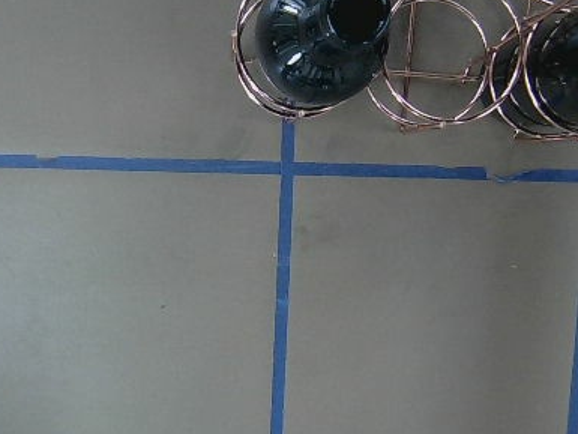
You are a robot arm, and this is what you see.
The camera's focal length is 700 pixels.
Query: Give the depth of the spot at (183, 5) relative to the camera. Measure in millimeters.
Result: Approx. 517 mm
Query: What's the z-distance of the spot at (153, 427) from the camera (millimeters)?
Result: Approx. 537 mm
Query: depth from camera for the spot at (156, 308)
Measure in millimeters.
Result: Approx. 531 mm
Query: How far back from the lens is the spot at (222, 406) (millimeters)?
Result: Approx. 540 mm
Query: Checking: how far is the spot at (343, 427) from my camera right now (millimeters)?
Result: Approx. 549 mm
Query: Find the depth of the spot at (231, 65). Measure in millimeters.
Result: Approx. 523 mm
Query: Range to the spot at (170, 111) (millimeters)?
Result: Approx. 522 mm
